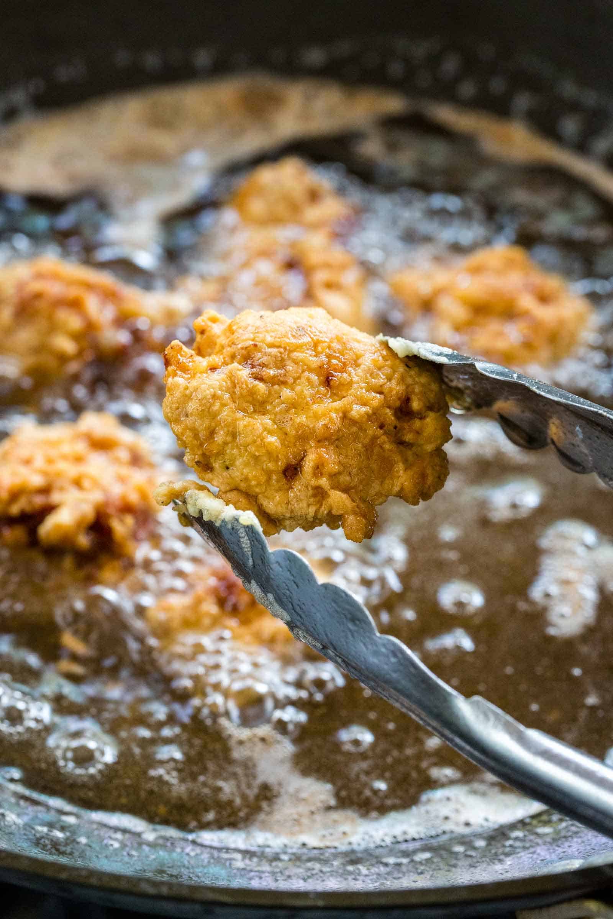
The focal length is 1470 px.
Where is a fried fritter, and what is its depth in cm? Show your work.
Position in the image: (304, 419)
Opposite edges: (166, 375), (445, 463)
Size in the image = √((445 - 166)² + (463 - 375)²) = 293 px
Actual size ≈ 6.3 cm
Depth = focal length × actual size / size in the image = 1470 × 6.3 / 293 = 31.6 cm
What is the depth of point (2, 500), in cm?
40.4
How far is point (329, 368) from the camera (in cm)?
32.0
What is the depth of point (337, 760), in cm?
37.5
